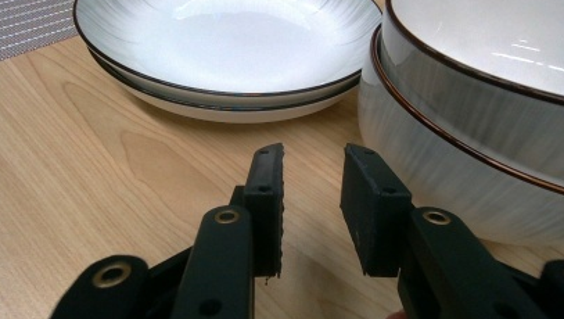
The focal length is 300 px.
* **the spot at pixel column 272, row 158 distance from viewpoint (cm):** 9
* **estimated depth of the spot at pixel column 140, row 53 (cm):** 17
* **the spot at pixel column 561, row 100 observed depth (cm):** 6
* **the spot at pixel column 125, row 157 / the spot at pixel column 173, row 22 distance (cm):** 11
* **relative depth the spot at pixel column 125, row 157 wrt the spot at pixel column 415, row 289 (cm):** 8
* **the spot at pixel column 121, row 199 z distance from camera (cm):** 13
